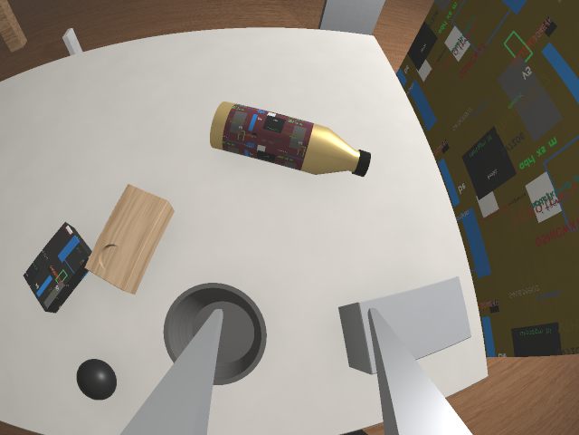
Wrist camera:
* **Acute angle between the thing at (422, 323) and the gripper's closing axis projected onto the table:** 10°
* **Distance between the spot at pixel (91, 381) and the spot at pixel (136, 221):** 0.16 metres
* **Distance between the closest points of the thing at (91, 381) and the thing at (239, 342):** 0.09 metres
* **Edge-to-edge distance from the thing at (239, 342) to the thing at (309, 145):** 0.15 metres
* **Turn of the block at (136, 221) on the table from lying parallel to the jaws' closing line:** 70°
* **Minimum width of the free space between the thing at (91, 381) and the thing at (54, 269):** 0.07 metres
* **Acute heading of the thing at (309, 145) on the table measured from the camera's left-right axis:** 14°
